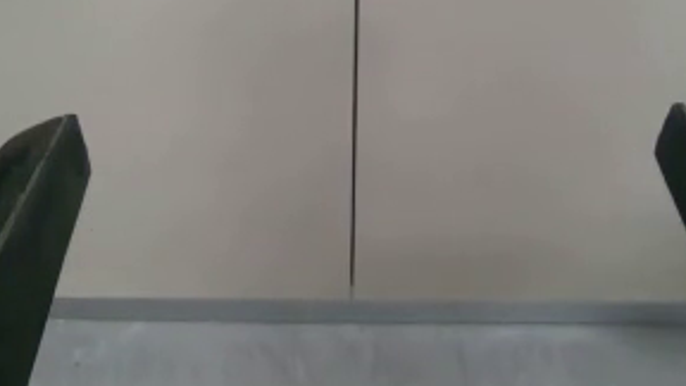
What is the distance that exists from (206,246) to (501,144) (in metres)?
0.274

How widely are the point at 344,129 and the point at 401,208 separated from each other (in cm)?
10.2

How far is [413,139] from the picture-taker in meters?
0.602

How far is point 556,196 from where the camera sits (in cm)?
64.7

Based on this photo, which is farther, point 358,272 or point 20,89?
point 358,272

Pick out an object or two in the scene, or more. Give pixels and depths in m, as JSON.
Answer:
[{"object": "shut double cabinet doors", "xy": [560, 44], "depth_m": 0.537}]

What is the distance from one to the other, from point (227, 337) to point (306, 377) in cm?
9.7

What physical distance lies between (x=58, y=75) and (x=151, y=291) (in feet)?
0.832

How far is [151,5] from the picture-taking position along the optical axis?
51.5 cm

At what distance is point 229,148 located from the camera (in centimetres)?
60.9

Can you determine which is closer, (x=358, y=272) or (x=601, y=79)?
(x=601, y=79)

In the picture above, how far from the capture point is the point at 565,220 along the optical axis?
2.194 ft

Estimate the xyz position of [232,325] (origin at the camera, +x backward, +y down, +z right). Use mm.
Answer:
(-844, 144, -121)

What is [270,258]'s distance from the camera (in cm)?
70.7

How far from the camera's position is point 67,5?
20.27 inches

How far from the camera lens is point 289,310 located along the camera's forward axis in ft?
2.730

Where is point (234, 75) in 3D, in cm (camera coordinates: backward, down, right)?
(-55.7, -8.5, -7.9)

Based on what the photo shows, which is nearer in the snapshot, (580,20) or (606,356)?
(580,20)
